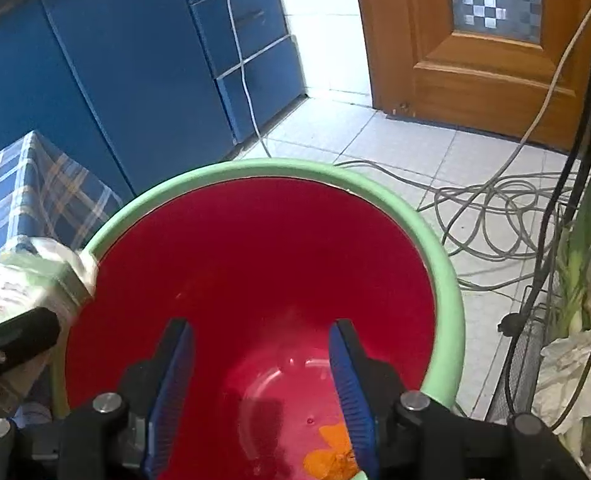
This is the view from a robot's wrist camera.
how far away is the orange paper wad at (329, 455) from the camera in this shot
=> 32.4 cm
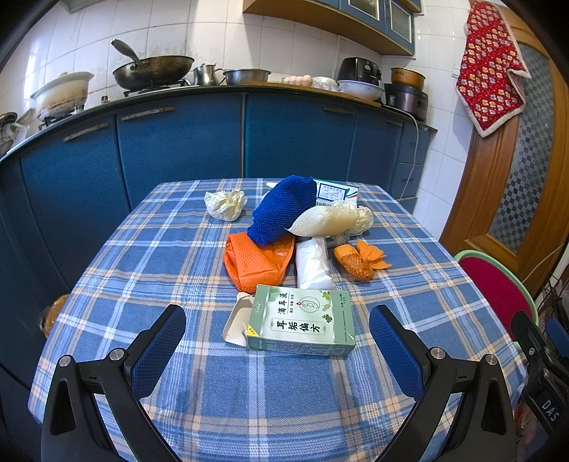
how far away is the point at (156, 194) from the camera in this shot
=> 42.9 cm
